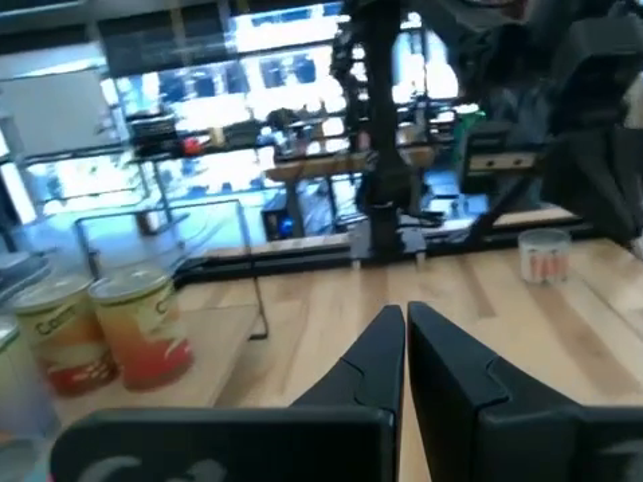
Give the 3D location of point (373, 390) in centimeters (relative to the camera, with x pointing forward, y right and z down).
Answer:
(6.2, 0.8, 2.2)

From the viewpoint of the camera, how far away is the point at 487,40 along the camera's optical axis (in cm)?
37.8

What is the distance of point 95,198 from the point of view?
12.817 feet

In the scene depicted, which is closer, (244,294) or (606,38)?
(606,38)

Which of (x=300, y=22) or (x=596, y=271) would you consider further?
(x=300, y=22)

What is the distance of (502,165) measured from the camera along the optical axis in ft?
1.048

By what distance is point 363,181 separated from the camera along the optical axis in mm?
693

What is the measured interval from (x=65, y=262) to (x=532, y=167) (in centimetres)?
393.4

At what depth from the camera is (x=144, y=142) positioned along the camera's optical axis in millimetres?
3736

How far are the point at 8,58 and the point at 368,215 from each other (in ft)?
14.057

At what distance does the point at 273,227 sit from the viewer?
9.202 feet

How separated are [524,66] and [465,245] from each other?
0.373 meters

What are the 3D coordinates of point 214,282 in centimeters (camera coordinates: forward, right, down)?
(74.9, -17.8, 7.0)

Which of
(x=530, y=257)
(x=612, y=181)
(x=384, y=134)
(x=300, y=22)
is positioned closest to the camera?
(x=612, y=181)

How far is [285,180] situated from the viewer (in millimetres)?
2058

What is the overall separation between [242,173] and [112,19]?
5.087 feet

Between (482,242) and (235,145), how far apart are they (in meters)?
3.274

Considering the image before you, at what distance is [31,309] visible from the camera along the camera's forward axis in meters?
0.382

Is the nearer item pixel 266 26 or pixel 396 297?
pixel 396 297

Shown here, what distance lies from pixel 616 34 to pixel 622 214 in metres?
0.123

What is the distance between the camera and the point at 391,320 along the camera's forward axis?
3.64 inches

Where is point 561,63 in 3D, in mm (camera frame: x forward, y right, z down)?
(298, 173, -128)

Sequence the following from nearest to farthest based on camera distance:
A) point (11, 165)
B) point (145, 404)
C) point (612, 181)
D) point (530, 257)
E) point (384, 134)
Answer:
1. point (612, 181)
2. point (145, 404)
3. point (530, 257)
4. point (384, 134)
5. point (11, 165)
